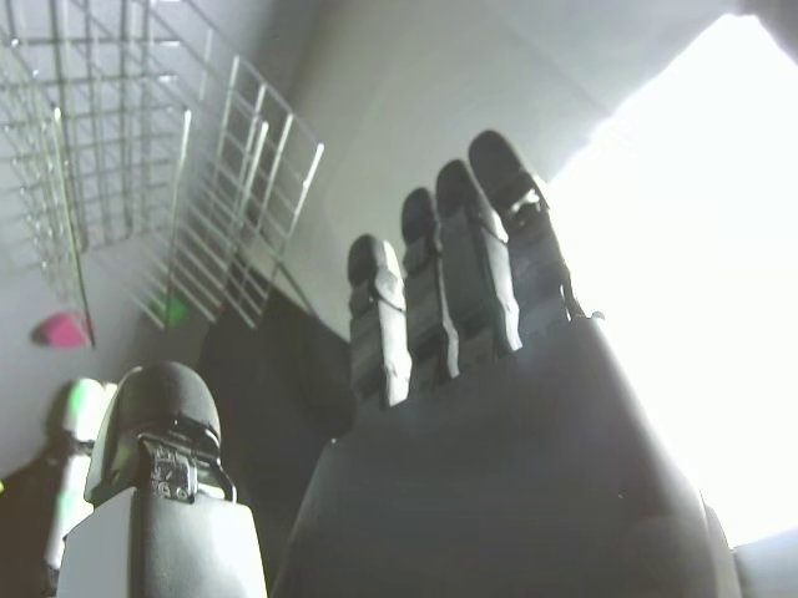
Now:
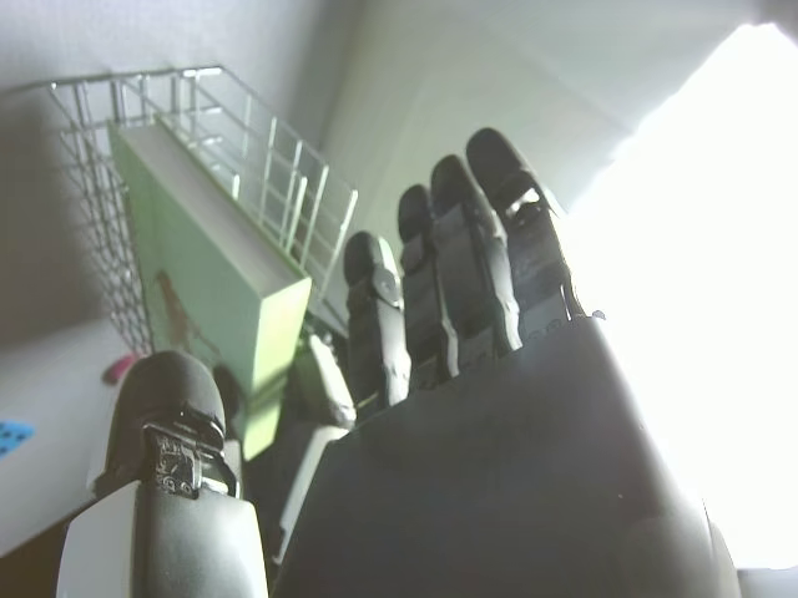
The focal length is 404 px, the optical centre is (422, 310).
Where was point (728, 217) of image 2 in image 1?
[692, 209]
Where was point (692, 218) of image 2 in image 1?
[658, 207]
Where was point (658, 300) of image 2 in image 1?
[619, 287]
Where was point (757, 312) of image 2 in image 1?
[709, 303]
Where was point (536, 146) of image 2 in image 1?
[514, 120]
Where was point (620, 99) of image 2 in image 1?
[601, 79]
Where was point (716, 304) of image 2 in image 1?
[672, 294]
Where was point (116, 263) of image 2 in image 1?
[49, 208]
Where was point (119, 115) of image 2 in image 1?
[57, 33]
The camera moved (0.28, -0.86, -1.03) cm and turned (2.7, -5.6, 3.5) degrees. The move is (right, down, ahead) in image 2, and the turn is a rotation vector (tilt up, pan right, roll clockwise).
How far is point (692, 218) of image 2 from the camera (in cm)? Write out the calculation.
Same point in image 1: (658, 207)
Lens distortion: small
With the camera's turn undone = (658, 207) rotated by (-2.7, 5.6, -3.5) degrees = (704, 205)
Shift in y = 205 - 218 = -13 px
Pixels from centre = 205 - 310 = -105 px
Depth = (focal length * move down - pixels from centre * move ahead) / shift = (404 * (-0.86) - (-105) * (-1.03)) / (-13) = (-347.44 - 108.15) / (-13) = -455.59 / (-13) = 35.0 cm
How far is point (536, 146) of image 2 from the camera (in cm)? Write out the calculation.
Same point in image 1: (514, 120)
Lens distortion: small
With the camera's turn undone = (514, 120) rotated by (-2.7, 5.6, -3.5) degrees = (543, 132)
Shift in y = 132 - 146 = -14 px
Pixels from centre = 132 - 310 = -178 px
Depth = (focal length * move down - pixels from centre * move ahead) / shift = (404 * (-0.86) - (-178) * (-1.03)) / (-14) = (-347.44 - 183.34) / (-14) = -530.78 / (-14) = 37.9 cm
